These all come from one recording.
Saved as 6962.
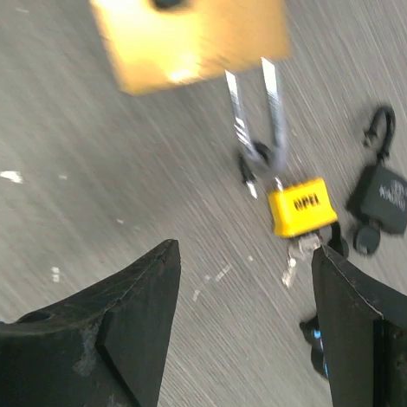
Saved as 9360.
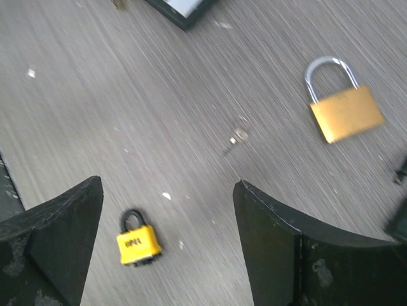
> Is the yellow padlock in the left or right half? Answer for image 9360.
Right
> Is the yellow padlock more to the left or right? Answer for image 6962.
Right
